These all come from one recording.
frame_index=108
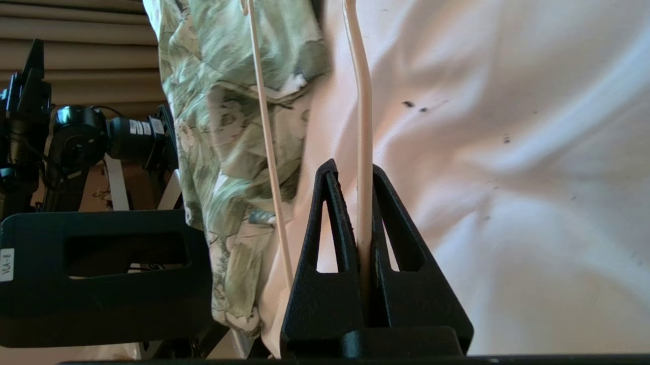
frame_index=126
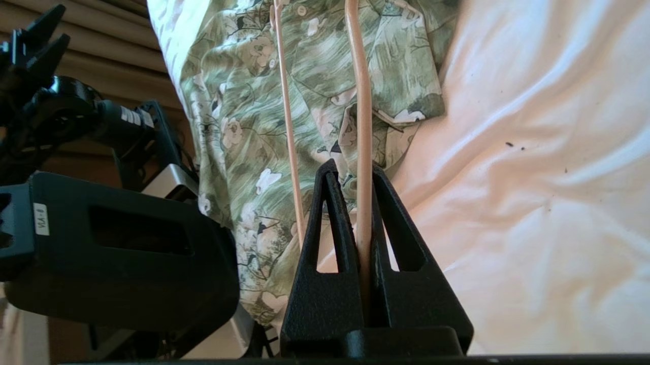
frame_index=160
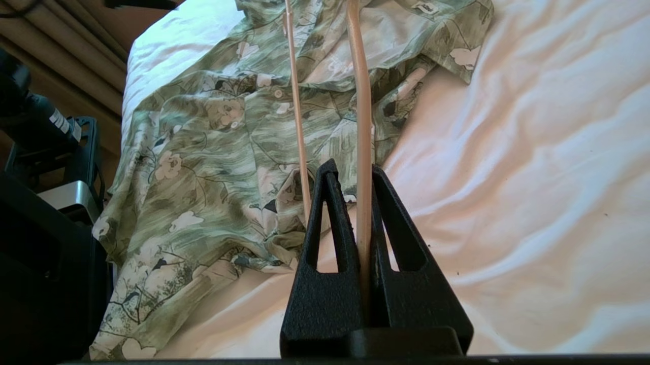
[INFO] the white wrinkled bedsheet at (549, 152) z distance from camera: 28.3 centimeters
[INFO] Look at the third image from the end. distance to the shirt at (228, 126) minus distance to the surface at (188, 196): -22.9 centimeters
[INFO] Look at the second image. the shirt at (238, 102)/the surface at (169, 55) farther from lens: The surface at (169, 55)
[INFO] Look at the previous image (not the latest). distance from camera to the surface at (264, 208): 37.8 centimeters
